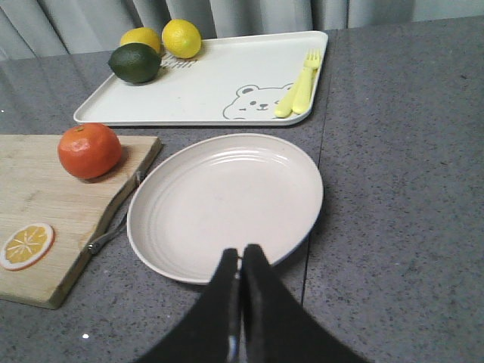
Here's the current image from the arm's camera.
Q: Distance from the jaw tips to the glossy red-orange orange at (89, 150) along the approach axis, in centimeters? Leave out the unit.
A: 32.0
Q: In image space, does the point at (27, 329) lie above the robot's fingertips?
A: no
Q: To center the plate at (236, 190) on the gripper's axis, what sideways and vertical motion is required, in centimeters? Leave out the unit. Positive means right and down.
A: -0.6, 8.8
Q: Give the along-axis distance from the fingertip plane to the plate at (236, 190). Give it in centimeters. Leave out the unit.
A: 27.2
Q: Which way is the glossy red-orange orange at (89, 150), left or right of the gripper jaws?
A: left
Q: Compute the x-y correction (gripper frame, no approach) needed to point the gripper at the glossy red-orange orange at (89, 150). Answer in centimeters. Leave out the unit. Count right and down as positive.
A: -17.7, 5.7
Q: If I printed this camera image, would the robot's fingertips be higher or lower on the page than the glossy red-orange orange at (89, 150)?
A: lower
